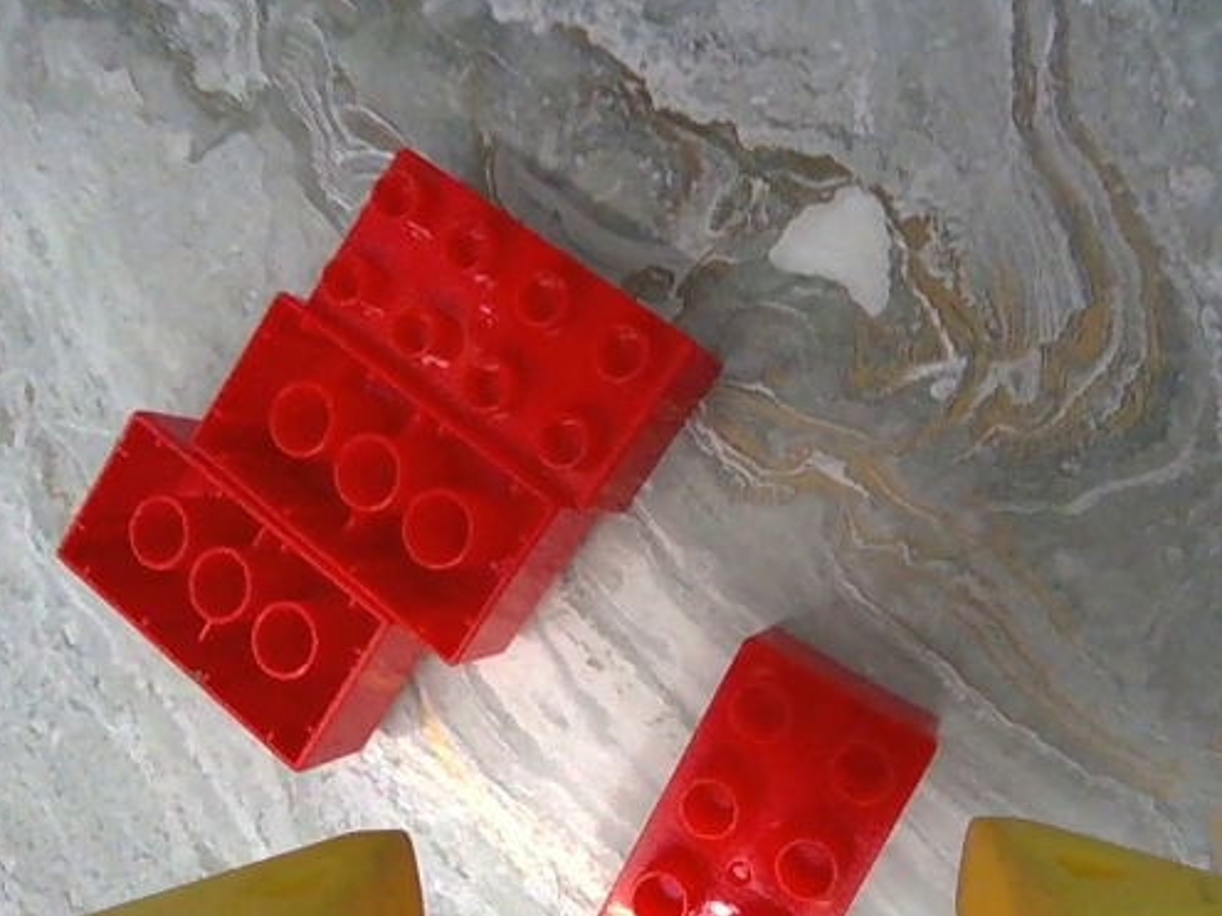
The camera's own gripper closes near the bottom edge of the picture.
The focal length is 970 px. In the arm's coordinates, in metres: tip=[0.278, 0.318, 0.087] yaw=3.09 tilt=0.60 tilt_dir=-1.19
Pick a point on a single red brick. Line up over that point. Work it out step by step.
Single red brick: at (751, 865)
Spot straight below the gripper: (783, 780)
Error right in the image ≈ -0.004 m
Error up in the image ≈ -0.012 m
Image right, in the arm's axes = (cos(yaw), sin(yaw)) = (cos(3.09), sin(3.09)) = (-0.999, 0.052)
Image up, in the arm's axes = (-sin(yaw), cos(yaw)) = (-0.052, -0.999)
Move = error right × image right + error up × image up = -0.004 × (-0.999, 0.052) + (-0.012) × (-0.052, -0.999) = (0.005, 0.012) m
New position = tip + move = (0.278, 0.318) + (0.005, 0.012) = (0.283, 0.330) m
Distance to move = √(0.005² + 0.012²) = 0.013 m
Lined up to begin with (within 0.02 m)? 0.013 < 0.02, so yes
